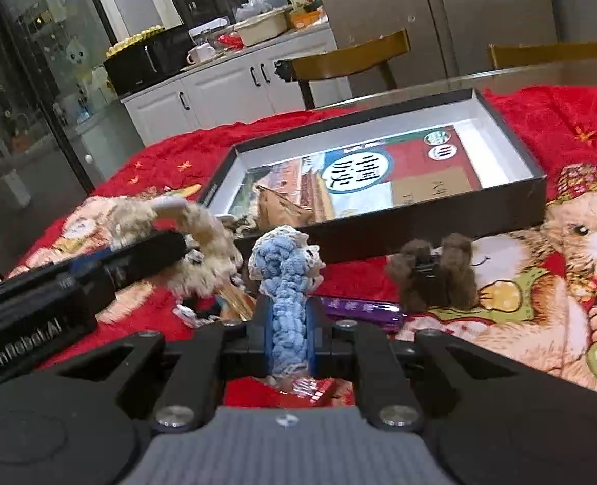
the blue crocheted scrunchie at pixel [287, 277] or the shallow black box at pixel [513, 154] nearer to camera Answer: The blue crocheted scrunchie is the nearer one.
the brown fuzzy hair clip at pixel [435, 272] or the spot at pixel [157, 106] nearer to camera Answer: The brown fuzzy hair clip at pixel [435, 272] is the nearer one.
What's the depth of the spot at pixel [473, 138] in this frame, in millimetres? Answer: Maybe 371mm.
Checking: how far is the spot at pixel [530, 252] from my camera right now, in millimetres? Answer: Roughly 240mm.
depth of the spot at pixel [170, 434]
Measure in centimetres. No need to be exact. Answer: About 5cm from the camera.
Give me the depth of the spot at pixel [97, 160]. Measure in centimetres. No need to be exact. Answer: It's about 204cm away.
